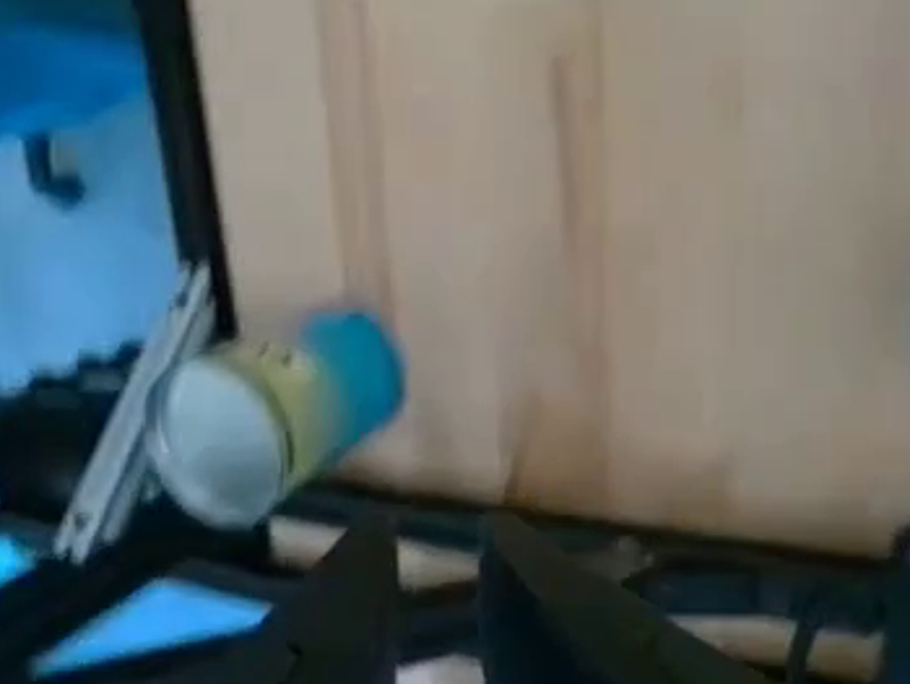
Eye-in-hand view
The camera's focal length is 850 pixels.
Determine the physical width of the low blue-topped can. In centimetres, please.
Answer: approximately 6.2 cm
length the low blue-topped can please
In centimetres, please.
Answer: approximately 11.7 cm
